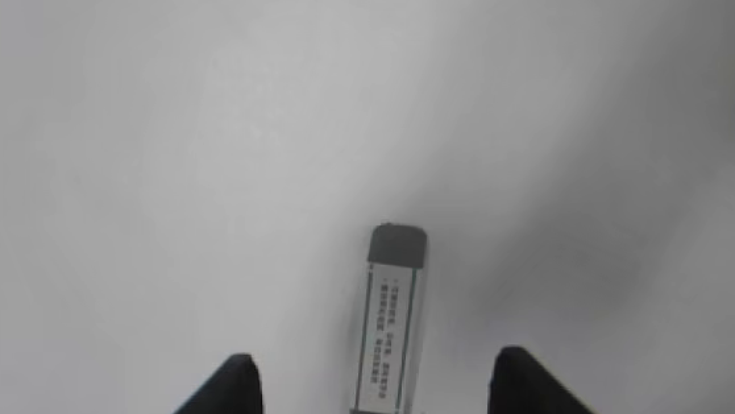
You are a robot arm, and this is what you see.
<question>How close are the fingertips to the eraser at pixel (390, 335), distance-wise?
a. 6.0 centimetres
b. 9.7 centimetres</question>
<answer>a.</answer>
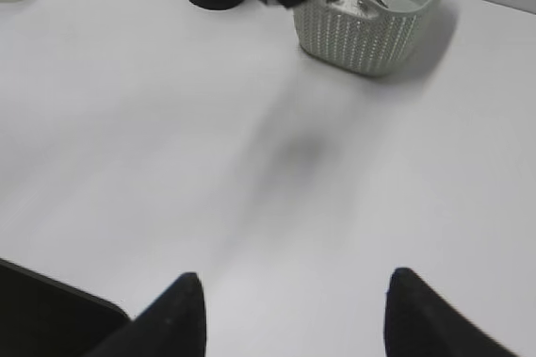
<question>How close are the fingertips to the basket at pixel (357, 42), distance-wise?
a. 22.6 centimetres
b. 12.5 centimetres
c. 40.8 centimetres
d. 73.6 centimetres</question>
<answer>c.</answer>
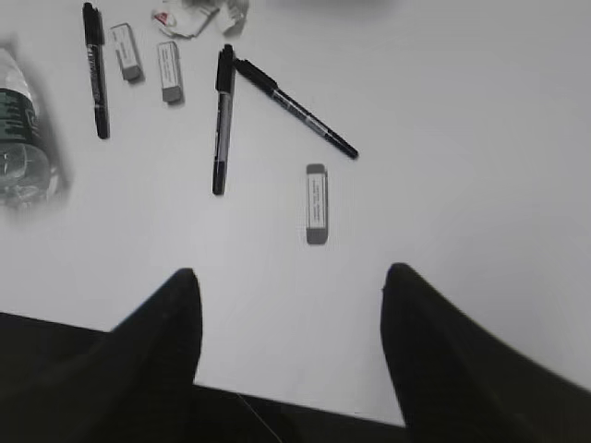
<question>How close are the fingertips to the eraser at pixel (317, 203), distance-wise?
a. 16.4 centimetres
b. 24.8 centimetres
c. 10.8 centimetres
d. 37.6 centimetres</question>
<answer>b.</answer>
